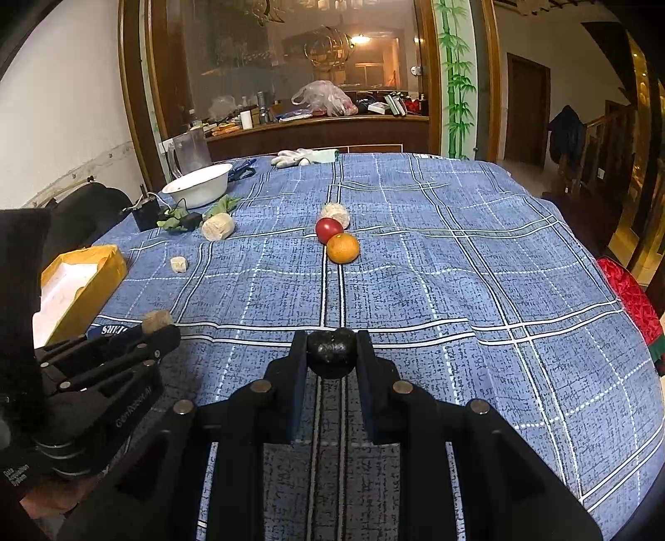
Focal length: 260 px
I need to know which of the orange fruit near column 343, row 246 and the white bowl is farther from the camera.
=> The white bowl.
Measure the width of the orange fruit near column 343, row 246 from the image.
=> 31mm.
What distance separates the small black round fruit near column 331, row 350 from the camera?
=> 107mm.
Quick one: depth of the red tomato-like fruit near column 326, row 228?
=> 267mm.
